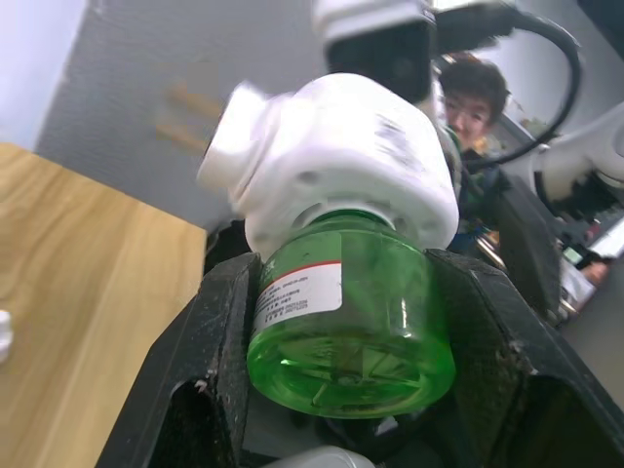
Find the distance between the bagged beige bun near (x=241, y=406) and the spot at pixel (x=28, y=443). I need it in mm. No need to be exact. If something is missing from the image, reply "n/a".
n/a
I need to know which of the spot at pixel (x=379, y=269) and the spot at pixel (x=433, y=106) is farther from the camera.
The spot at pixel (x=433, y=106).
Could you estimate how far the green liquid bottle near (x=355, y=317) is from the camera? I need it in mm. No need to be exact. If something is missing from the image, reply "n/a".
69 mm.
